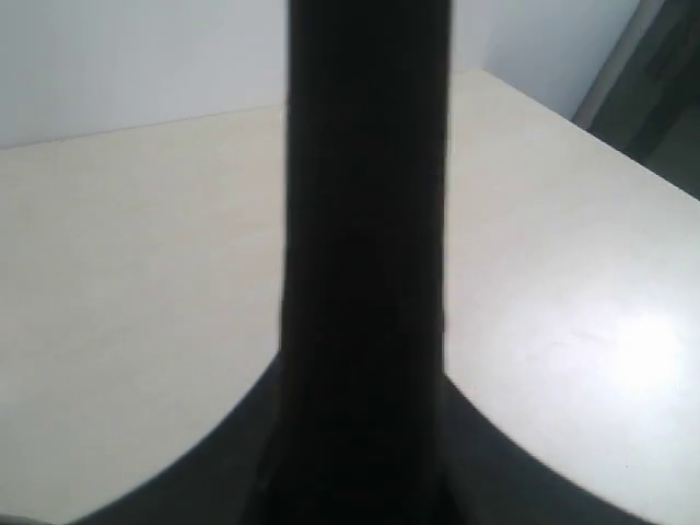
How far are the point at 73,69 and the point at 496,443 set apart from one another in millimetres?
420

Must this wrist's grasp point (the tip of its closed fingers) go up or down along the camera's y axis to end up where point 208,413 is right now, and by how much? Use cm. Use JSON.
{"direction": "down", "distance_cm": 6.4}

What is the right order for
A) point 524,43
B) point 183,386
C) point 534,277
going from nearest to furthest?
point 183,386, point 534,277, point 524,43

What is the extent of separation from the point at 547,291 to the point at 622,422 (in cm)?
12.0

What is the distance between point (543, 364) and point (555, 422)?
0.156 feet

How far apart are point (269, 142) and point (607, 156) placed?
467mm

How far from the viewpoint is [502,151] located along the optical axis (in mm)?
645

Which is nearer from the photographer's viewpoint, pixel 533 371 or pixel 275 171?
pixel 533 371

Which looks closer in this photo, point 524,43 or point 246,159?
point 246,159

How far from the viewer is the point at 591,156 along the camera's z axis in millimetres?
708

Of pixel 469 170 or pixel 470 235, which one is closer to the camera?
pixel 470 235

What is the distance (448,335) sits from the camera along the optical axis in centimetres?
39.1

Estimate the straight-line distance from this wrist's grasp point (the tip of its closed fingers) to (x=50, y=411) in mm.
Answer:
222

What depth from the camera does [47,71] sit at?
1.267 feet

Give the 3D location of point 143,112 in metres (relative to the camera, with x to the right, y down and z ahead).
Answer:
(-0.175, -0.108, 0.465)

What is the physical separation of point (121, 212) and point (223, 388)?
0.534 feet

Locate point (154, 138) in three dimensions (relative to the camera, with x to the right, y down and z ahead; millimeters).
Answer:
(-168, -87, 471)

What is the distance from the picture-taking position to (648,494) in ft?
1.111

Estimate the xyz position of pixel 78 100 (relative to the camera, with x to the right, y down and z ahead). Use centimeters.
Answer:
(-20.7, -10.6, 41.7)

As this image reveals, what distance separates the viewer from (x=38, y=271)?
1.098 feet

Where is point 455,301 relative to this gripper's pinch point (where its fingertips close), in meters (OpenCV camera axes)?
(0.082, 0.017, 0.300)

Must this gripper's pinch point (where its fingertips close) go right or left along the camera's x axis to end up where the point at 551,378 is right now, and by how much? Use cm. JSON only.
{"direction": "right", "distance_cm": 14.4}

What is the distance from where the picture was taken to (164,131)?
1.579ft

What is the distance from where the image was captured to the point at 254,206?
0.438 m

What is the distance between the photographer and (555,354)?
0.407 metres

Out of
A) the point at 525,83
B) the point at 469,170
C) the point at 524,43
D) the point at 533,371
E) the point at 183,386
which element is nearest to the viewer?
the point at 183,386

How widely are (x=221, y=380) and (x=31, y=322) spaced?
0.366ft
